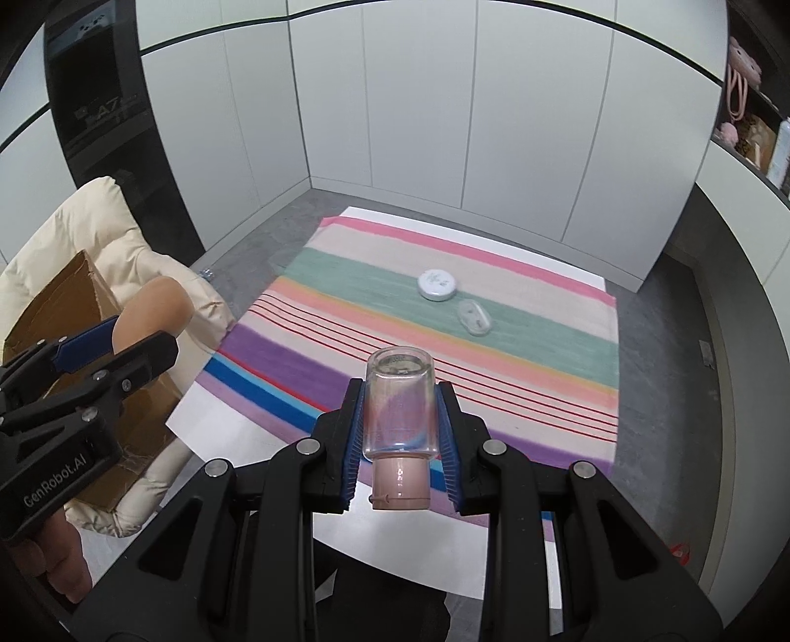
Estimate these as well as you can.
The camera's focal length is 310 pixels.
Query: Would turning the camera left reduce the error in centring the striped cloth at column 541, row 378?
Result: no
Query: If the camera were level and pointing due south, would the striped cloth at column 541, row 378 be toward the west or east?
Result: west
